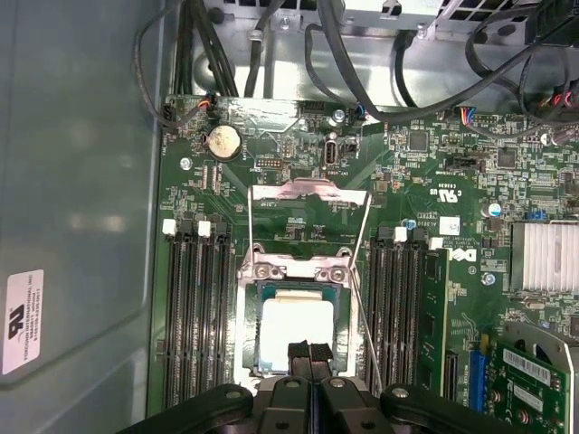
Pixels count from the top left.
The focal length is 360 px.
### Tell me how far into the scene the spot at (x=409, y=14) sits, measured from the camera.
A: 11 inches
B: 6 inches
B

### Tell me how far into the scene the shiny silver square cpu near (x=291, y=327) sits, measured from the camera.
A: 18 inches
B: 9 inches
B

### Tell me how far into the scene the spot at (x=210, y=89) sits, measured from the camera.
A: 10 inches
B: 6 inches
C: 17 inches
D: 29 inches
A

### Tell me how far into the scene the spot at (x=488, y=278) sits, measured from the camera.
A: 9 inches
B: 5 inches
A

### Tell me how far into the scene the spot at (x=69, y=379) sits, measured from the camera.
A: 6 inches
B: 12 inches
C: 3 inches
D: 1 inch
A

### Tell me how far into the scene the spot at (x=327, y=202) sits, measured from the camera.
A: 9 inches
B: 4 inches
A

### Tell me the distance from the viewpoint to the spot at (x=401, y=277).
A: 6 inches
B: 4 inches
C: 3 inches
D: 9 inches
D

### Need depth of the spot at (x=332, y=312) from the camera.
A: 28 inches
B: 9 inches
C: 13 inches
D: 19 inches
B

